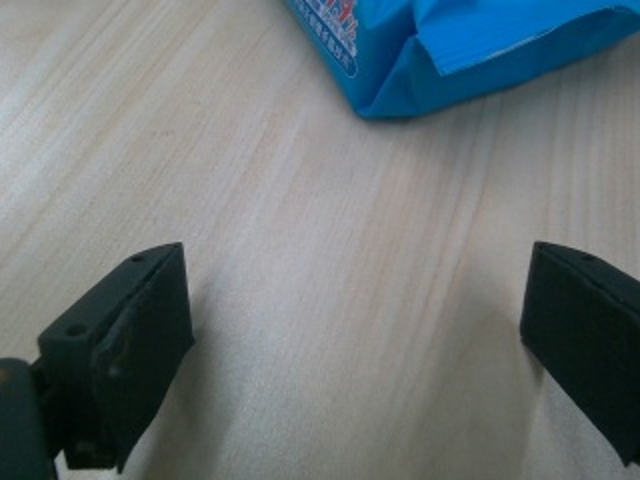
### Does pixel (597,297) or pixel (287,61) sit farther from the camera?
pixel (287,61)

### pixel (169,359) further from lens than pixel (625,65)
no

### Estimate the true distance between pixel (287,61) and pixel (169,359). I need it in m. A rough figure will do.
0.11 meters

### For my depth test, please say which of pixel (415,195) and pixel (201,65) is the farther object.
pixel (201,65)

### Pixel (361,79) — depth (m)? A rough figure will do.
0.13 meters

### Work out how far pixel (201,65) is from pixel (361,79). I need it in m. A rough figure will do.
0.06 meters

